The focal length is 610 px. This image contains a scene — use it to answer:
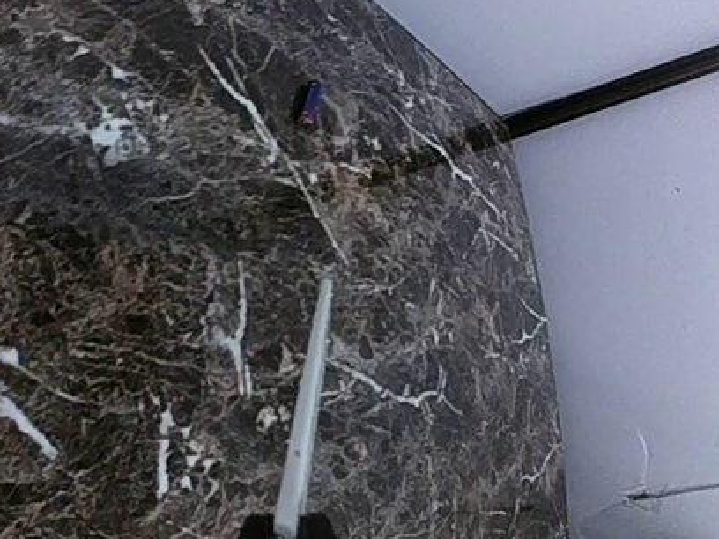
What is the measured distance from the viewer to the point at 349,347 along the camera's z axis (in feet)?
1.257

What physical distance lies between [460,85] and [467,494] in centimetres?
48.1

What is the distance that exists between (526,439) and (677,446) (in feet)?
1.005

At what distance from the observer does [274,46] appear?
0.383 metres

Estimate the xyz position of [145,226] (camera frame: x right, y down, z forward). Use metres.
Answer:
(-0.096, -0.019, 0.261)

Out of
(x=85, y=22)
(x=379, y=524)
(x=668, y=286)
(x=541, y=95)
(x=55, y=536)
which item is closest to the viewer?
(x=55, y=536)

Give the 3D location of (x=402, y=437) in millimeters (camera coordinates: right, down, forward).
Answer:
(32, 119, 418)

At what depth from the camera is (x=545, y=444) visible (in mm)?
719

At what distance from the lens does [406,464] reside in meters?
0.415

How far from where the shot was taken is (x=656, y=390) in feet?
2.638

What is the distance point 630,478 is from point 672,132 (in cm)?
51.2

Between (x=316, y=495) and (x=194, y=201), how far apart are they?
0.175 meters

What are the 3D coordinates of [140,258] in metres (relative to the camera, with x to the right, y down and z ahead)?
(-0.096, -0.004, 0.254)

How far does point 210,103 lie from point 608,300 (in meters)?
0.723

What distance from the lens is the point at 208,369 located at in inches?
10.87

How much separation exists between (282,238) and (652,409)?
69.6cm

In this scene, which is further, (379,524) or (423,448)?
(423,448)

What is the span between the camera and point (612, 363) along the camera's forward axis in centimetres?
84.5

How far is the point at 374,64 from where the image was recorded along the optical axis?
0.515 metres

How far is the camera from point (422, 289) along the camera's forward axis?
493 mm

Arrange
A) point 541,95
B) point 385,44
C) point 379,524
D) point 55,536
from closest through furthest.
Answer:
point 55,536 → point 379,524 → point 385,44 → point 541,95

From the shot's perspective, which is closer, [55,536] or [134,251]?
[55,536]

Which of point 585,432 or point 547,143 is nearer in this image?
point 585,432
